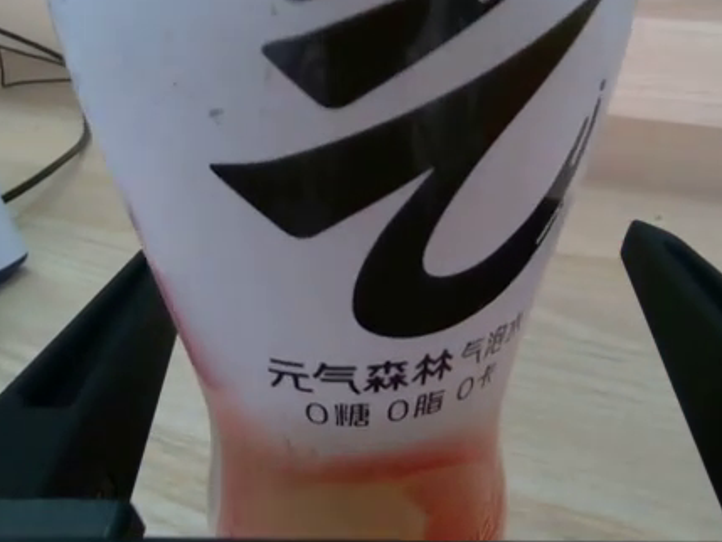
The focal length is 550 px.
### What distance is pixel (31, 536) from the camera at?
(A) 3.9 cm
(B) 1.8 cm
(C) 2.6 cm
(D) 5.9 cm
(D)

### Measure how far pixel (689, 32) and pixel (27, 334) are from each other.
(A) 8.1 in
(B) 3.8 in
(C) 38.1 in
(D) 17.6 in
(D)

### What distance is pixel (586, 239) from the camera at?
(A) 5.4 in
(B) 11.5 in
(B)

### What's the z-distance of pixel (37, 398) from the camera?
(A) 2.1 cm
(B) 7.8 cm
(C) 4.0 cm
(B)

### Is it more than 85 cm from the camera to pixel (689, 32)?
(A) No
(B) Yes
(A)

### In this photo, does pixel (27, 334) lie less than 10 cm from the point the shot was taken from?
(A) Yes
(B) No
(B)

